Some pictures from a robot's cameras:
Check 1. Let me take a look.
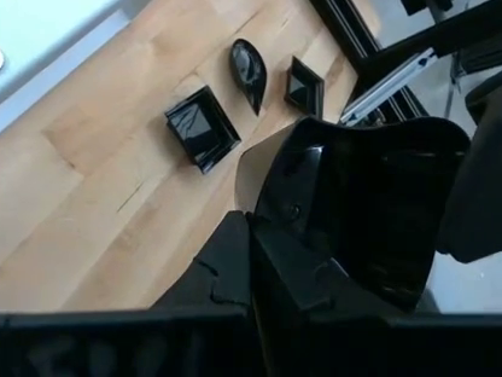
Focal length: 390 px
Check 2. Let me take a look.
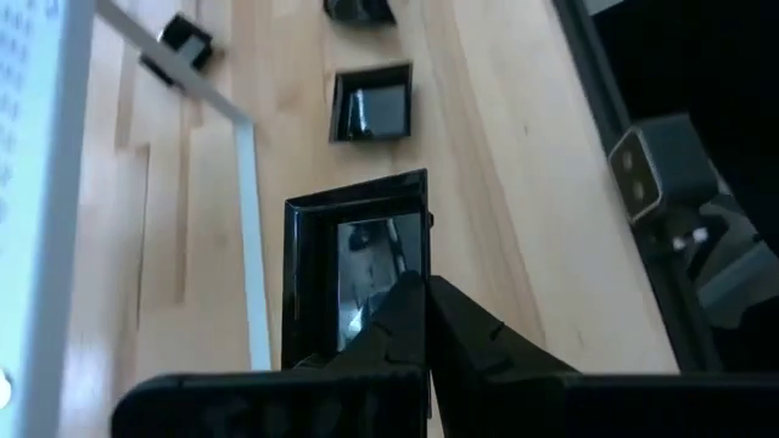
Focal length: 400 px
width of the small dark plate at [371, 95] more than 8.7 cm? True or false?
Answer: false
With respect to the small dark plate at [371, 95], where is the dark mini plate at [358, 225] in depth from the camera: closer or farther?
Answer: closer
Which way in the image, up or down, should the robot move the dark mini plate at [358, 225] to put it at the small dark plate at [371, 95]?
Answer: up
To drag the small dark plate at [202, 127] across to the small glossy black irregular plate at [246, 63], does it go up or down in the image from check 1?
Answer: up
